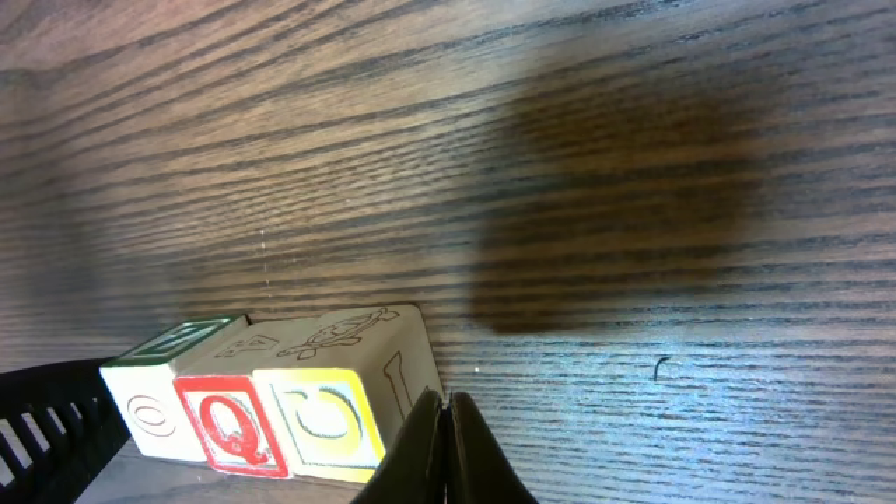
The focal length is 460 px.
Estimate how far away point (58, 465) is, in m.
0.126
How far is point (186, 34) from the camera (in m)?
0.116
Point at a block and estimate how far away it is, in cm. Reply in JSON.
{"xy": [340, 366], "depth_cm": 9.4}
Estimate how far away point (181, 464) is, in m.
0.188
